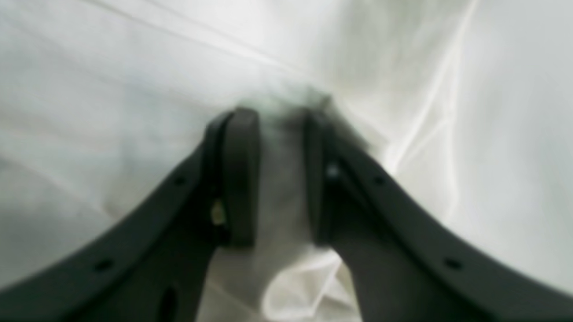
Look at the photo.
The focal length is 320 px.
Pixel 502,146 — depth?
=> 10.7 cm
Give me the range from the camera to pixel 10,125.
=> 12.8 cm
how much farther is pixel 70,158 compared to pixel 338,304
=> 2.0 cm
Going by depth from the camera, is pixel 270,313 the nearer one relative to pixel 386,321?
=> No
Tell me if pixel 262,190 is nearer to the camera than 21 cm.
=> Yes
